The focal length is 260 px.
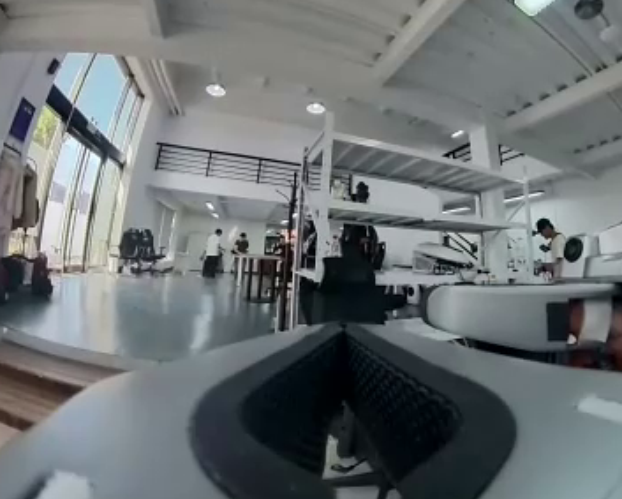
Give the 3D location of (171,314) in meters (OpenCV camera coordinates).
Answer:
(-1.651, 0.815, 3.065)

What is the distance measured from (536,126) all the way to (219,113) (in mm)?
7112

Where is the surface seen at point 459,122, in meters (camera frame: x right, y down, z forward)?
(1.752, -1.455, 2.606)

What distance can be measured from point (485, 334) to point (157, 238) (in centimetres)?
753.8

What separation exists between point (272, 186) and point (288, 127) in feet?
5.663

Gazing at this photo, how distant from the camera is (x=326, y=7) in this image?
1.489 metres

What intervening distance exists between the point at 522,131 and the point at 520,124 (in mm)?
307

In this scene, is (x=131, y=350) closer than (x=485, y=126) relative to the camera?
Yes

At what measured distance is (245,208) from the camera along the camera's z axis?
6887mm

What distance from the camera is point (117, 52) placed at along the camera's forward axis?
5.263ft

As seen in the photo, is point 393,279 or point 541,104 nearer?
point 393,279

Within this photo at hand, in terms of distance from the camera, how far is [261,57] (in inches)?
73.04

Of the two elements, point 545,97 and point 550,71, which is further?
point 545,97

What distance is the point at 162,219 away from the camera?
21.416 feet

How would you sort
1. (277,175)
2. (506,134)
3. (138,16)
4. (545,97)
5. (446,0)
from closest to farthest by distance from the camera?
(446,0)
(138,16)
(545,97)
(506,134)
(277,175)

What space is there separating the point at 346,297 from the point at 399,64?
1956mm

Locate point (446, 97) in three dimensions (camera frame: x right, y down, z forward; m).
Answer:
(1.528, -1.670, 2.434)

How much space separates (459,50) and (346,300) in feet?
7.469

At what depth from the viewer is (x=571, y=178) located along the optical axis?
3.379 meters

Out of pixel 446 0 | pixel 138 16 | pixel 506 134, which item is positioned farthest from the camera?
pixel 506 134

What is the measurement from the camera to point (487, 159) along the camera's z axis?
8.752ft

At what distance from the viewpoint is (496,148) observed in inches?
104.36

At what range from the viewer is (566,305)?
0.317 feet
